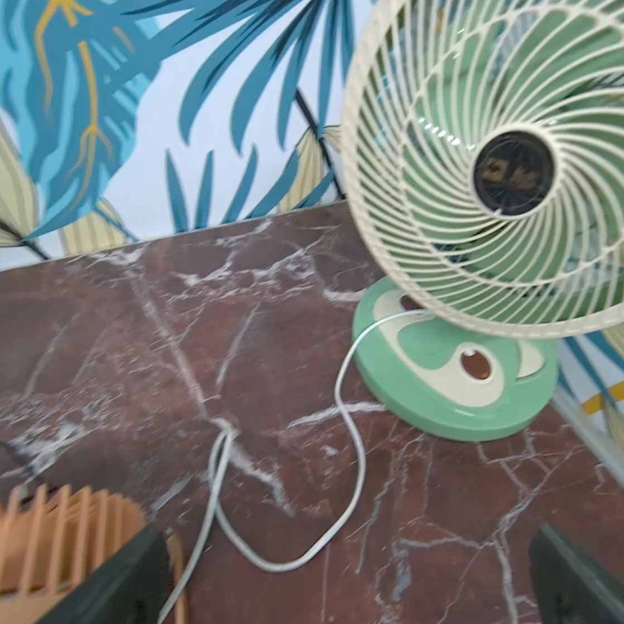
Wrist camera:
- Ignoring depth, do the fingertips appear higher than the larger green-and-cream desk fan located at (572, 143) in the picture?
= no
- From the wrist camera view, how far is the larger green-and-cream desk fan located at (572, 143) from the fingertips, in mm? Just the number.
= 212
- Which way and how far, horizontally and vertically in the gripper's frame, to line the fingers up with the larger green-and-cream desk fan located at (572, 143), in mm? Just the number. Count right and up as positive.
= (116, 81)
